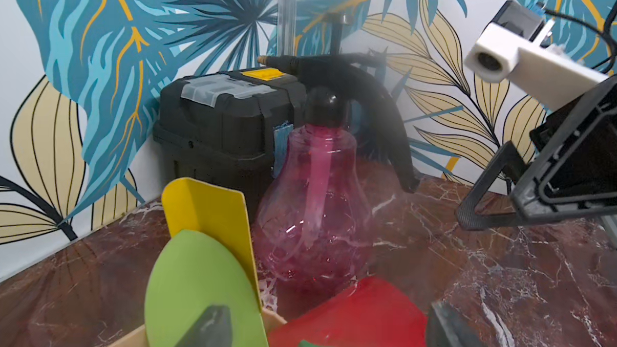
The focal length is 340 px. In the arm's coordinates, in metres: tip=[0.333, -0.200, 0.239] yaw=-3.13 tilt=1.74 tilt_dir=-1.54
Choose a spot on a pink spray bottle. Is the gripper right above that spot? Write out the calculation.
Pink spray bottle: at (315, 228)
Spot straight below the gripper: below the picture
Gap right in the picture ≈ -0.003 m
Gap up in the picture ≈ 0.278 m
Picture right, in the arm's axes = (cos(yaw), sin(yaw)) = (cos(-3.13), sin(-3.13)) = (-1.000, -0.012)
Picture up, in the arm's axes = (-sin(yaw), cos(yaw)) = (0.012, -1.000)
Move = gap right · picture right + gap up · picture up = -0.003 · (-1.000, -0.012) + 0.278 · (0.012, -1.000) = (0.006, -0.278) m
New position = tip + move = (0.333, -0.200) + (0.006, -0.278) = (0.339, -0.478) m
Length of the move = √(0.006² + (-0.278)²) = 0.278 m
Lined up (within 0.02 m)? 0.278 ≥ 0.02, so no
